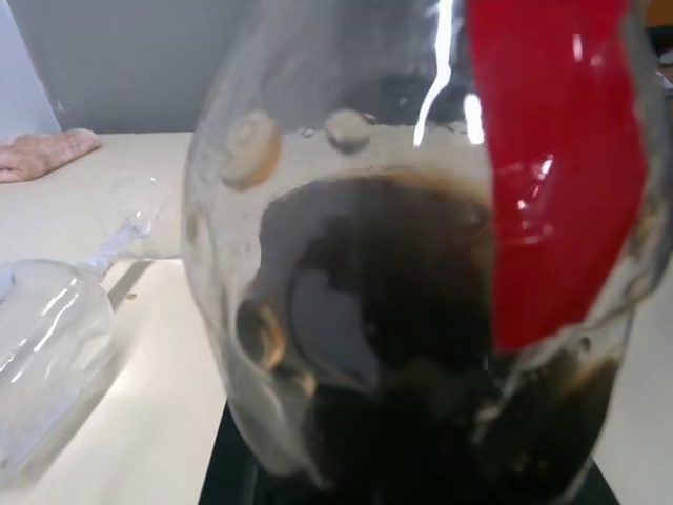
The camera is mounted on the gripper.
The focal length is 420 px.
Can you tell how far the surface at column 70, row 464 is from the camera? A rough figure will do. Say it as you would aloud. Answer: Seventeen centimetres
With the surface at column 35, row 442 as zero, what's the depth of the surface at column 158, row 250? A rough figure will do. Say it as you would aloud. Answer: Thirteen centimetres
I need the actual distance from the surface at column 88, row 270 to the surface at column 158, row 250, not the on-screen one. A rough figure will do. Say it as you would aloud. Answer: Nine centimetres
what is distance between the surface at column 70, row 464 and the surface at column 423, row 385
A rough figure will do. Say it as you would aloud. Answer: Seventeen centimetres
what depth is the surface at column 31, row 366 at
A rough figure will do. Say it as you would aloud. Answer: Nineteen centimetres
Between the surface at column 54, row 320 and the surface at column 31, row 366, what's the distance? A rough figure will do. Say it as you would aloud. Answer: Two centimetres
